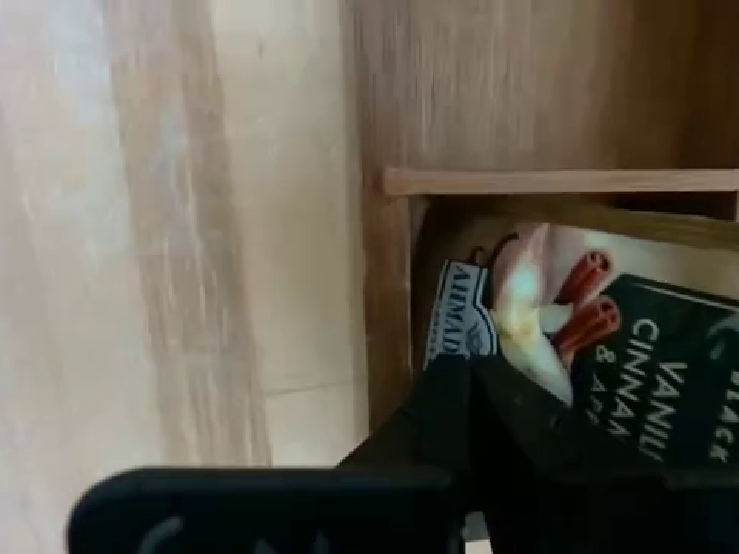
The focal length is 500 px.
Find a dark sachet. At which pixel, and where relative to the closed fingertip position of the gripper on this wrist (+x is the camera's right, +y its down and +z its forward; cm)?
(661, 347), offset (3.3, -0.6, -2.1)

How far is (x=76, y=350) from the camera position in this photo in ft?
0.44

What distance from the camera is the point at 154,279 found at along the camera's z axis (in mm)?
131

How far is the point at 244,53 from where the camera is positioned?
4.76 inches

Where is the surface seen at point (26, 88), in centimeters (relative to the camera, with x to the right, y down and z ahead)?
(-7.6, -4.2, 11.8)

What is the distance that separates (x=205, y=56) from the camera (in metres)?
0.12

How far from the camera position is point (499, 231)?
4.26 inches

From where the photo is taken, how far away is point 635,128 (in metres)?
0.13

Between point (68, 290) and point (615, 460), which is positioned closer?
point (615, 460)

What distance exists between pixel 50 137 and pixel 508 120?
11.1cm

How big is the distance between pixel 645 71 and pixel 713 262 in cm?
7.5

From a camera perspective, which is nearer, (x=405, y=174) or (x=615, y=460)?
(x=615, y=460)

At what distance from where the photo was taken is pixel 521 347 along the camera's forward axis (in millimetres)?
101

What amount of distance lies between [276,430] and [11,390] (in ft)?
0.22

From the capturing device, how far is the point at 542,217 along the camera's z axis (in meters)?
0.10

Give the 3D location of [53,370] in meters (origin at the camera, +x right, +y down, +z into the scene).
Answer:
(-0.080, 0.024, 0.134)

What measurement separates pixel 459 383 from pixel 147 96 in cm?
9.8

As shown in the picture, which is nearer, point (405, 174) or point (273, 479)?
point (273, 479)
